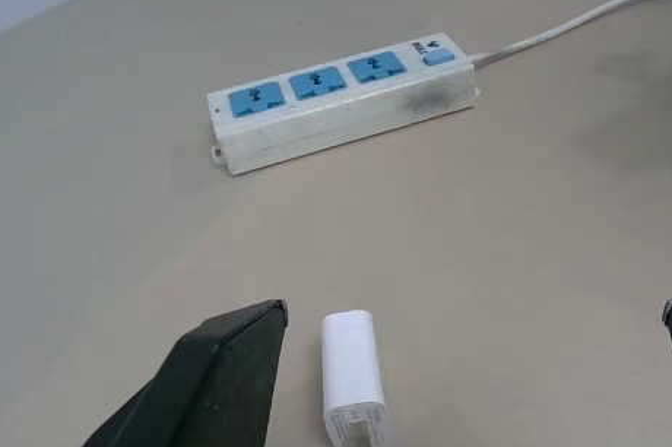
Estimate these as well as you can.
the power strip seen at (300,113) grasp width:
0.055m.
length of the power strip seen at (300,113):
0.170m.
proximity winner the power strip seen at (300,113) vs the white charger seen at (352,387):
The white charger.
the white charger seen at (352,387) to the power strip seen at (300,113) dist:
0.204m.
